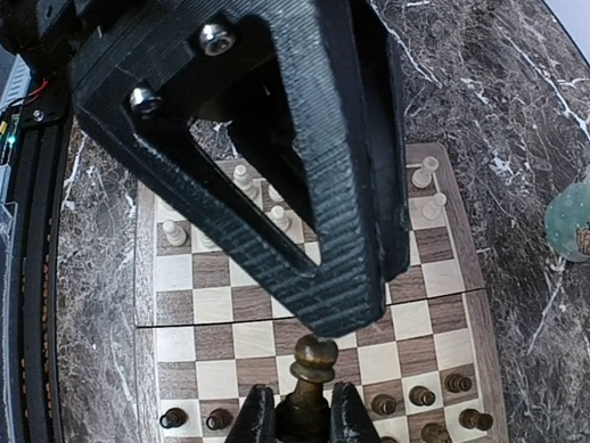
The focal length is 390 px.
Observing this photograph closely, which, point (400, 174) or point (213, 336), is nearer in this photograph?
point (400, 174)

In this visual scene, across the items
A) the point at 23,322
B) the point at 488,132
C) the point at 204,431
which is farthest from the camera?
the point at 488,132

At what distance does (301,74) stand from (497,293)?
0.328 metres

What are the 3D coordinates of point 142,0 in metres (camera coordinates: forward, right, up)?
(0.068, -0.032, 0.046)

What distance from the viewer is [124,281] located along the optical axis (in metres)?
0.325

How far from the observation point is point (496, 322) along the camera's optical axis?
1.022 feet

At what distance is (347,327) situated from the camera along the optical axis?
0.260 feet

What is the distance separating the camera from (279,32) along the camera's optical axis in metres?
0.063

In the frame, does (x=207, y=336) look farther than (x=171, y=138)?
Yes

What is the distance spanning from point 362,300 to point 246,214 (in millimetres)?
30

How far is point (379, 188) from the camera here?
0.109 meters

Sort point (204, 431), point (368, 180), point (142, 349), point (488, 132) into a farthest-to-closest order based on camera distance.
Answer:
point (488, 132) → point (142, 349) → point (204, 431) → point (368, 180)

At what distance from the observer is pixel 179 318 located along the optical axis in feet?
0.951

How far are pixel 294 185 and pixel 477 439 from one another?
26.7 centimetres

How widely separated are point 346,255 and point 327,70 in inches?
1.37

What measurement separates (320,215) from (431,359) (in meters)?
0.251

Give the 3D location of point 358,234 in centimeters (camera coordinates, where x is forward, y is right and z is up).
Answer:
(7.3, 1.2, -0.2)

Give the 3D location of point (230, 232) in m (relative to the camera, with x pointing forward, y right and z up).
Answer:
(0.083, -0.014, -0.002)

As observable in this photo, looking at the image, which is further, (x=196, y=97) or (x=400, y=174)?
(x=400, y=174)

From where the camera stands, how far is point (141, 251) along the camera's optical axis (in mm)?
310

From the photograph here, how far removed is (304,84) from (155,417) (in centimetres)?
28.4

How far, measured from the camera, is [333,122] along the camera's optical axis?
67mm

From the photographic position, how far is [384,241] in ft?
0.360
